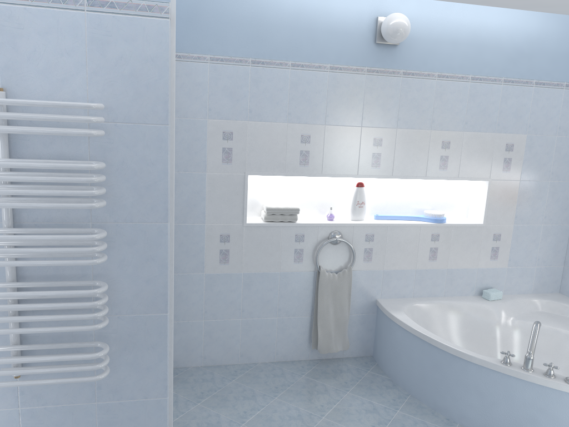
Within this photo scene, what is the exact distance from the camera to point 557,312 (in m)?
3.69

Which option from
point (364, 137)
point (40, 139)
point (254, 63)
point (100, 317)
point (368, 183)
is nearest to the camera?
point (40, 139)

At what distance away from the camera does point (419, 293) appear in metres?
3.63

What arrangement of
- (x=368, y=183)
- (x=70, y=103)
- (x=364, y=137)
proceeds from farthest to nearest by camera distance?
(x=368, y=183)
(x=364, y=137)
(x=70, y=103)

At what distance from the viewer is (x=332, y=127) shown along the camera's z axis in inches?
127

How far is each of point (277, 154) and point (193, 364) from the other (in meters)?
1.53

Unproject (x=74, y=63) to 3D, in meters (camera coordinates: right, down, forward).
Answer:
(-0.65, -0.47, 1.54)

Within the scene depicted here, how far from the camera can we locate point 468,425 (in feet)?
9.33

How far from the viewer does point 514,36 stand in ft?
11.1

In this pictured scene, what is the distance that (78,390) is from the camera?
175 cm

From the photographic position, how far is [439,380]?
296 cm

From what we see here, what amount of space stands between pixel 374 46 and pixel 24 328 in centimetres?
259

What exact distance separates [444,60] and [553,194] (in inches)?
53.4

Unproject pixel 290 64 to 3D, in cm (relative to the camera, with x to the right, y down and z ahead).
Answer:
(4, -93, 309)

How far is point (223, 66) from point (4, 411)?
84.0 inches

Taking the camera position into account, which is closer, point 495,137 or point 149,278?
point 149,278

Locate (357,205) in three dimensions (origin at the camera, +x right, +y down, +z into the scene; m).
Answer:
(0.51, -0.05, 3.46)

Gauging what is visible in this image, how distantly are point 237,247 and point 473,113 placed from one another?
187cm

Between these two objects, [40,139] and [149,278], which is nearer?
[40,139]

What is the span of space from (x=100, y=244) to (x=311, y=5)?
7.04 feet

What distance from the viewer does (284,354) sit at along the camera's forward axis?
350 cm

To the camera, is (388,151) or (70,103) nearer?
(70,103)

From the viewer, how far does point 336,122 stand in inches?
127
